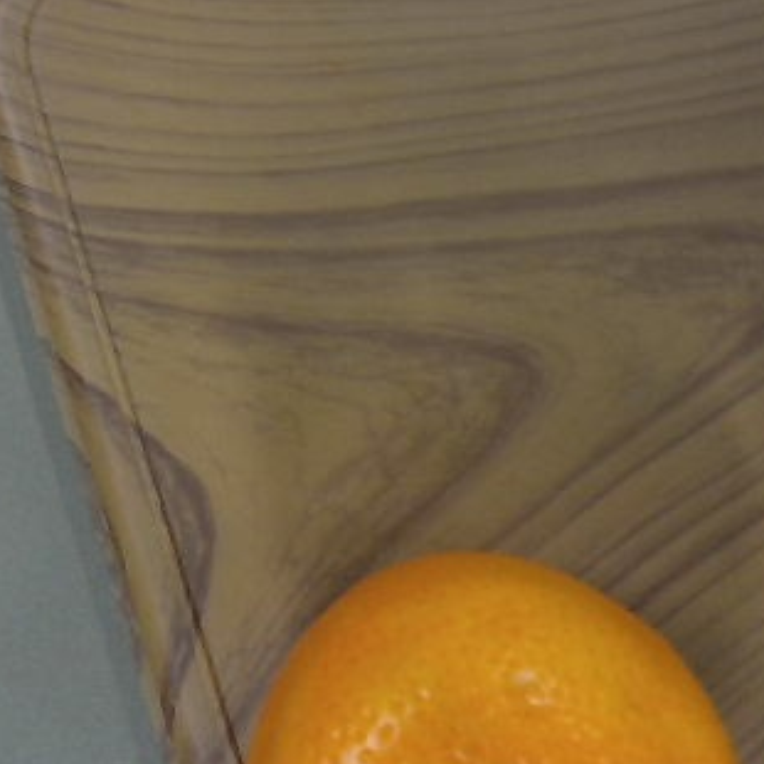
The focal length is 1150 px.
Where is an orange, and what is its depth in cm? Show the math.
Location: (471, 711)
Edges: (264, 708), (713, 708)
Size in pixels = 713 - 264 = 449 px
True size ~ 6.6 cm
Distance = focal length * true size / size in pixels = 1150 * 6.6 / 449 = 16.9 cm
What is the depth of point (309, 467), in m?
0.21
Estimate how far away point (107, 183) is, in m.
0.22
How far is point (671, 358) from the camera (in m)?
0.21
